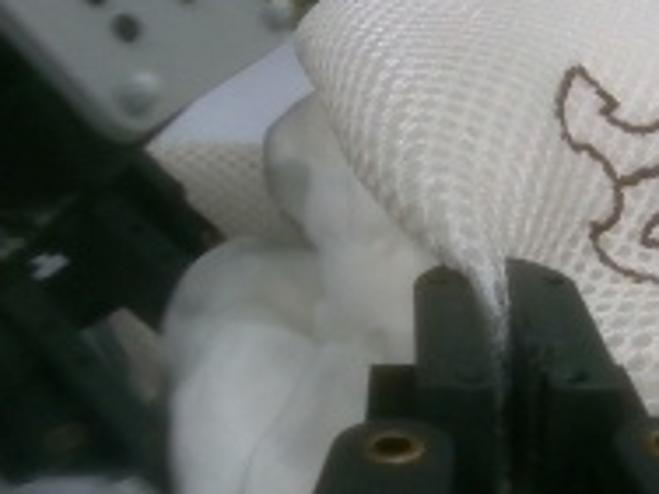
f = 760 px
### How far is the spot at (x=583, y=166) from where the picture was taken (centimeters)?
14.1 cm

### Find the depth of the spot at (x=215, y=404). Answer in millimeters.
151 mm

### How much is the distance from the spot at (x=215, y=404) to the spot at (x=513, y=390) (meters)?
0.077 m

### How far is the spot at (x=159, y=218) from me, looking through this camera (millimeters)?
195 mm

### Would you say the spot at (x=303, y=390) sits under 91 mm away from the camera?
no

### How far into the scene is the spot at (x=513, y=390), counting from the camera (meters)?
0.089 m

